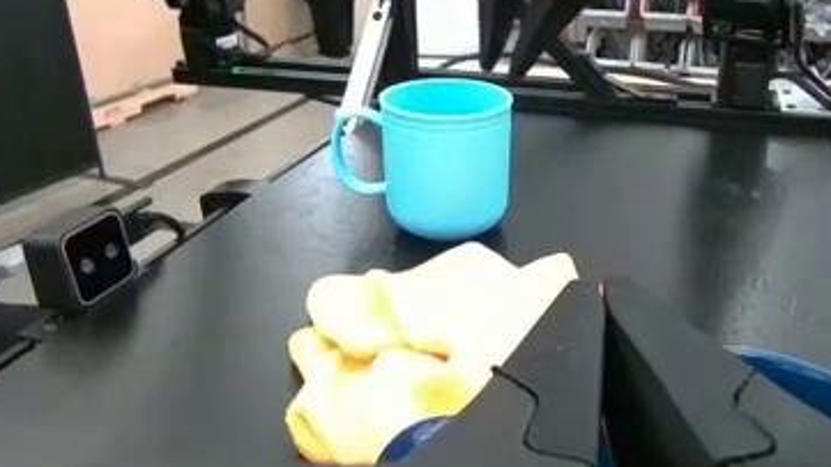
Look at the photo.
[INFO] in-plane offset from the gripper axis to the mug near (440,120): Left: 0.064 m, then down: 0.072 m
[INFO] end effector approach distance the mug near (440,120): 0.349 m
